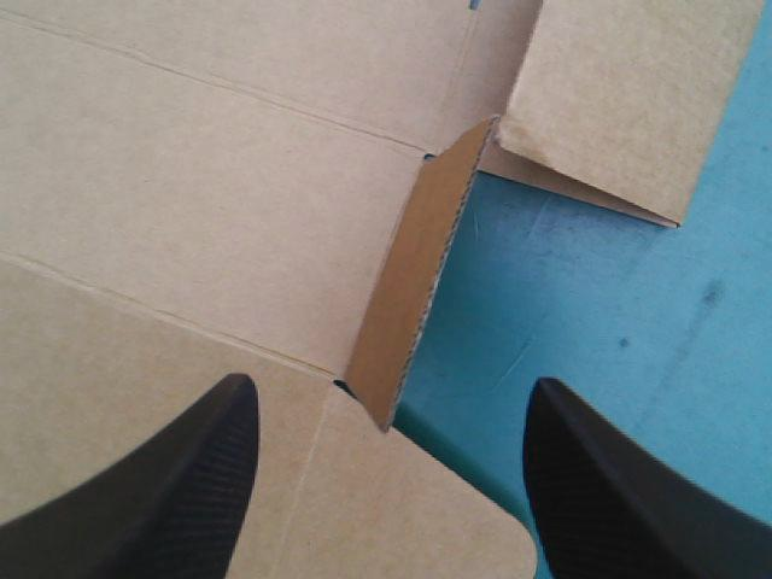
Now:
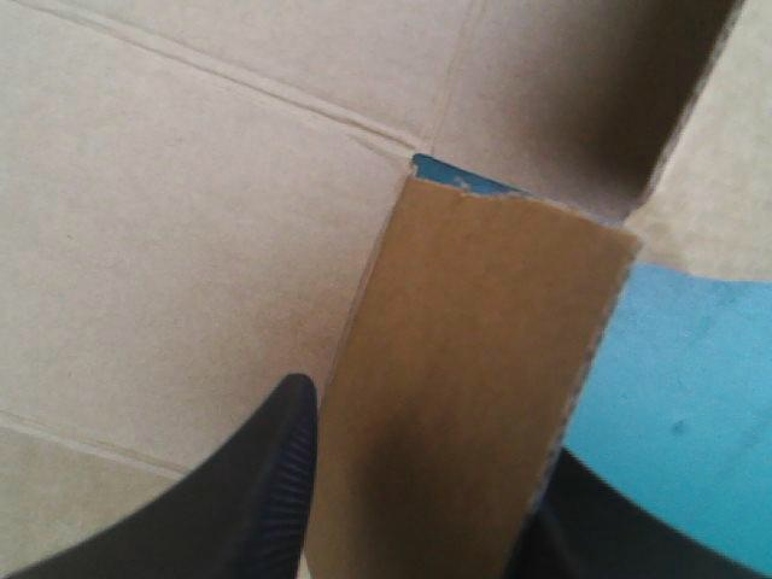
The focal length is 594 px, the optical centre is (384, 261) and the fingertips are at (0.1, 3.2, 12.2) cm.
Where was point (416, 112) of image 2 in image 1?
[425, 130]
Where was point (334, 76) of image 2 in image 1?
[377, 112]
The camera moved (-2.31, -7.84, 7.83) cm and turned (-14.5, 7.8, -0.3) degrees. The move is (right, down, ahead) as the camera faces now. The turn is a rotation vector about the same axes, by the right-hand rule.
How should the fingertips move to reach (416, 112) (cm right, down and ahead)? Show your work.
In image 1: (425, 130)
Lens distortion: small
With the camera's turn undone = (425, 130) rotated by (14.5, -7.8, 0.3) degrees = (345, -41)
Parallax in y = -41 - 112 = -153 px
Pixels from centre = -41 - 261 = -302 px
Depth = (focal length * move down - pixels from centre * move ahead) / parallax = (594 * (-7.84) - (-302) * 7.83) / (-153) = (-4656.96 - (-2364.66)) / (-153) = -2292.3 / (-153) = 15.0 cm
Right of the camera = (x - centre x) * depth / focal length = (416 - 384) * 15.0 / 594 = 0.8 cm
Down from the camera = (y - centre y) * depth / focal length = (112 - 261) * 15.0 / 594 = -3.8 cm
From the fingertips = (right, down, depth) - fingertips = (0.8, -3.8, 15.0) - (0.1, 3.2, 12.2) = (0.7, -7.0, 2.8) cm
Would the fingertips close on that exact spot? no
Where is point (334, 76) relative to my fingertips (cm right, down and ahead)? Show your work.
In image 1: (377, 112)
Lens distortion: small
With the camera's turn undone = (377, 112) rotated by (14.5, -7.8, 0.3) degrees = (291, -66)
Parallax in y = -66 - 76 = -142 px
Pixels from centre = -66 - 261 = -327 px
Depth = (focal length * move down - pixels from centre * move ahead) / parallax = (594 * (-7.84) - (-327) * 7.83) / (-142) = (-4656.96 - (-2560.41)) / (-142) = -2096.55 / (-142) = 14.8 cm
Right of the camera = (x - centre x) * depth / focal length = (334 - 384) * 14.8 / 594 = -1.2 cm
Down from the camera = (y - centre y) * depth / focal length = (76 - 261) * 14.8 / 594 = -4.6 cm
From the fingertips = (right, down, depth) - fingertips = (-1.2, -4.6, 14.8) - (0.1, 3.2, 12.2) = (-1.3, -7.8, 2.6) cm
Would the fingertips close on that exact spot? no
